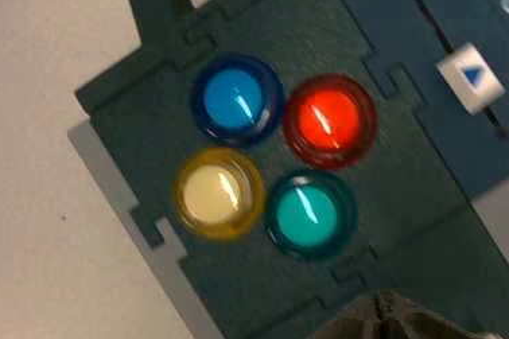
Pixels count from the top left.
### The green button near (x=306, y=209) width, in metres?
About 0.020 metres

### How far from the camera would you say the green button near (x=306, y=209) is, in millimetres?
About 195 millimetres

